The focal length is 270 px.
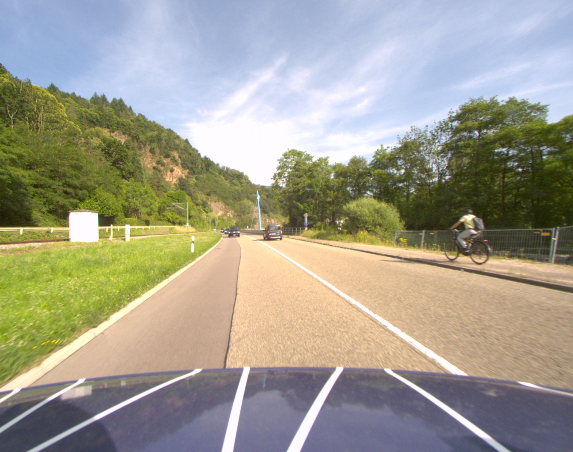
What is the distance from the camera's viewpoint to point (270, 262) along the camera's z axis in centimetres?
1305

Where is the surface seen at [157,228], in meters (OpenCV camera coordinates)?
(-30.80, 0.55, 61.06)

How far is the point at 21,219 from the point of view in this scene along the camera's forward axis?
28.9 metres

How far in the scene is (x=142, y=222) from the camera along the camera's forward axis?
199ft

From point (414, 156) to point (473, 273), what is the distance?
3199cm

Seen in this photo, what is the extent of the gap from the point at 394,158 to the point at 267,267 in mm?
32040

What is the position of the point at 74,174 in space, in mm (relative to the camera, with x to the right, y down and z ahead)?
(-29338, -7199, 34103)

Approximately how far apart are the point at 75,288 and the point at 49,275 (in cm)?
194

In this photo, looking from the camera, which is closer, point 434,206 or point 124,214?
point 434,206

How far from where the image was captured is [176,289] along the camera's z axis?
7.31 m

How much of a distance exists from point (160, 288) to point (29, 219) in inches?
1425

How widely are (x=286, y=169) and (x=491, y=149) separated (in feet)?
133

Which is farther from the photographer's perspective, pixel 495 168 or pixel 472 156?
pixel 472 156

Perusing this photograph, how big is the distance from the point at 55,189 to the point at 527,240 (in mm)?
53832

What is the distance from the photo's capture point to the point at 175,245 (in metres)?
19.8

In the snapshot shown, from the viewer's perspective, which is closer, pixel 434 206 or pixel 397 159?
pixel 434 206

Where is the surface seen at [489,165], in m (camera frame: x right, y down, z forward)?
(16.08, -4.83, 25.01)

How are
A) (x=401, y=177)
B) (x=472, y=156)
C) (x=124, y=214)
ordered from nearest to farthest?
(x=472, y=156)
(x=401, y=177)
(x=124, y=214)

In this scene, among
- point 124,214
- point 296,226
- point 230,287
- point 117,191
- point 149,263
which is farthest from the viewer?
point 117,191

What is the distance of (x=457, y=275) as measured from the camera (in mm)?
9006

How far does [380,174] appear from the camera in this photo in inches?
1469

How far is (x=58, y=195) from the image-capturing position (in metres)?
33.3

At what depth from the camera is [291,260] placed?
13.4 m
